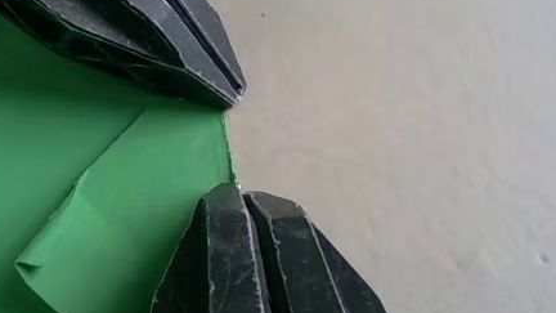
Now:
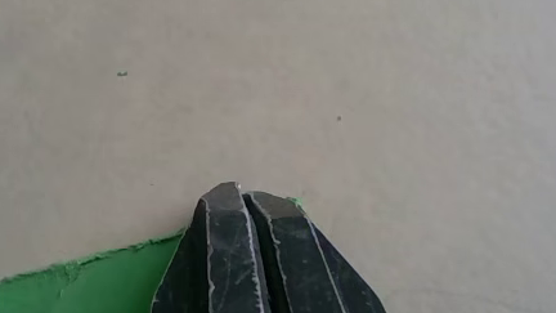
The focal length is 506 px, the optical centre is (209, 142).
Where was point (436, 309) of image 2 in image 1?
[304, 142]
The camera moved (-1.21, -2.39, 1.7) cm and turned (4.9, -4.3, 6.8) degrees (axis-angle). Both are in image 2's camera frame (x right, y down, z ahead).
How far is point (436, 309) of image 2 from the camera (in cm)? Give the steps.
In image 1: (304, 142)
Lens distortion: small
Corrected for the turn = (304, 142) rotated by (-4.9, 4.3, -6.8) degrees = (346, 172)
Disparity in y = 172 - 309 = -137 px
Pixels from centre = 172 - 142 = 30 px
Depth = (focal length * move down - pixels from centre * move ahead) / disparity = (506 * (-2.39) - 30 * 1.7) / (-137) = (-1209.34 - 51) / (-137) = -1260.34 / (-137) = 9.2 cm
